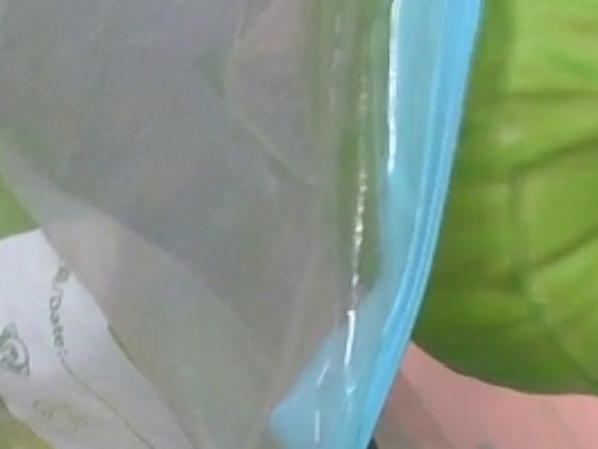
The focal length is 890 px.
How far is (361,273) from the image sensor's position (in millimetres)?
116

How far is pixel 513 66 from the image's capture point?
112mm

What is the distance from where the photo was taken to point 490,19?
0.368 ft

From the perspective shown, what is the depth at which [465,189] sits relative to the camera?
0.119 meters

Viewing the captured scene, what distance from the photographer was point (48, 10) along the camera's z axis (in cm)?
37.0

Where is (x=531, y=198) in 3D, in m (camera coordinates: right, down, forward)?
(0.031, -0.003, 0.117)

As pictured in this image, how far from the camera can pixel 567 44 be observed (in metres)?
0.111

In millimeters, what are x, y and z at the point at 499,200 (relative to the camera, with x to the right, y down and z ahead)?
(27, -3, 118)

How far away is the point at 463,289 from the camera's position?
0.415 ft

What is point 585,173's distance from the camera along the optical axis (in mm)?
116

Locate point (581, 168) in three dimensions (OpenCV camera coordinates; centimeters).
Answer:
(3.7, -0.7, 11.6)

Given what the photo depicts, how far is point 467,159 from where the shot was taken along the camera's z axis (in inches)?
4.61
